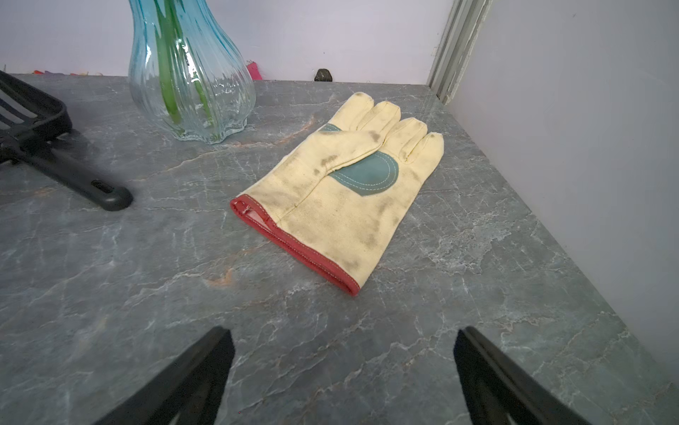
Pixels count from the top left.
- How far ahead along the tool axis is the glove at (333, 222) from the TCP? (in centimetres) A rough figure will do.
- 11 cm
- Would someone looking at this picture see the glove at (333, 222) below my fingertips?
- no
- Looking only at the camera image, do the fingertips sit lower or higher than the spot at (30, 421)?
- higher
